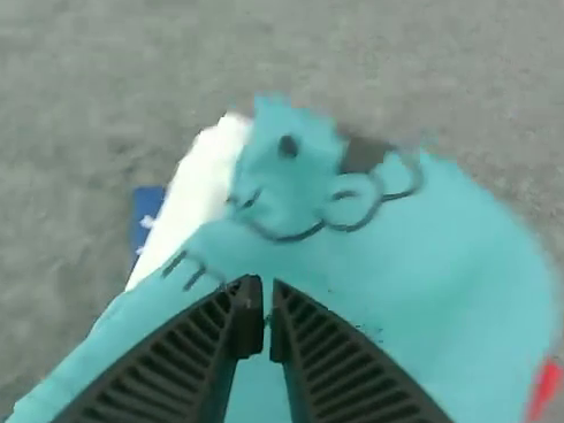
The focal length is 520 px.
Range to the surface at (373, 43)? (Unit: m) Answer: 0.332
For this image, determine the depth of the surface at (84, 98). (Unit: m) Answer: 0.250
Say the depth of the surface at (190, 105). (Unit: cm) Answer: 26.9
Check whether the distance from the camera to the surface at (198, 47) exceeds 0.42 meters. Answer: no
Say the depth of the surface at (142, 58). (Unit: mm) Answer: 268
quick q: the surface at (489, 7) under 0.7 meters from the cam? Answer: yes
